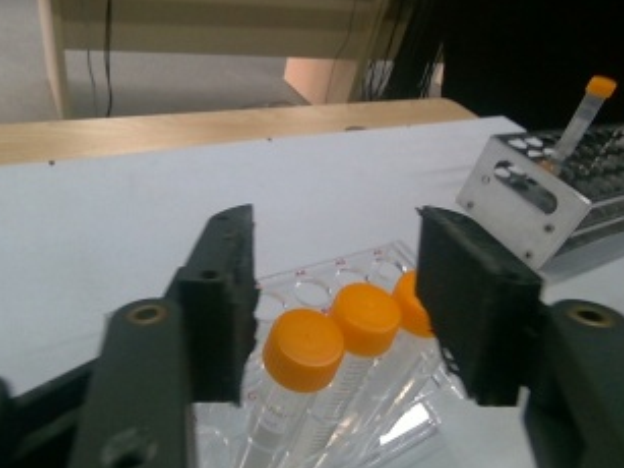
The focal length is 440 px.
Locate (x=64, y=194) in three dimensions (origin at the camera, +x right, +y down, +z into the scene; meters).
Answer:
(-0.182, -0.029, 0.314)

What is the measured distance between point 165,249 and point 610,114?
1.154 meters

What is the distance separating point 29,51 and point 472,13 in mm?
1902

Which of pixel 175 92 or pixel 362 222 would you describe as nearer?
pixel 362 222

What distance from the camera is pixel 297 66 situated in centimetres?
232.4

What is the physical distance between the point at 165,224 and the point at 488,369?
0.277m

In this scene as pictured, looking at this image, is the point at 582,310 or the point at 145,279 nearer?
the point at 582,310

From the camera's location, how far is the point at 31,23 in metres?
2.229

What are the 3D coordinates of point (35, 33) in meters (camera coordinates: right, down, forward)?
(-1.386, -1.004, 2.138)

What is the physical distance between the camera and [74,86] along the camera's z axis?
1504 mm

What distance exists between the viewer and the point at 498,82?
1.330 metres

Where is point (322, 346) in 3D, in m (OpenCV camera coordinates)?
(0.003, 0.030, 0.117)

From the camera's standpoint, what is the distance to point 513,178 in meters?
0.386

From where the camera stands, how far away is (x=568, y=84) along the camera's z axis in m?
1.144

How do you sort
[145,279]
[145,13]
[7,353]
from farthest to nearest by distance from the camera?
[145,13] → [145,279] → [7,353]

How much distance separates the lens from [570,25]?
1105mm

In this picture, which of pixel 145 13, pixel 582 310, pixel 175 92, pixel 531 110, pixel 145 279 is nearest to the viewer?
pixel 582 310

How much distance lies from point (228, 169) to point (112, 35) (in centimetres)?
121.2

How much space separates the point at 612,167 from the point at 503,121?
26.2cm

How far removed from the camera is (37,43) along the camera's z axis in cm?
206.6

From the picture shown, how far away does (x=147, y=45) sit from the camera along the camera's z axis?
1.398m

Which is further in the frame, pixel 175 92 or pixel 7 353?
pixel 175 92

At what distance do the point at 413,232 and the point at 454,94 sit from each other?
4.176 feet
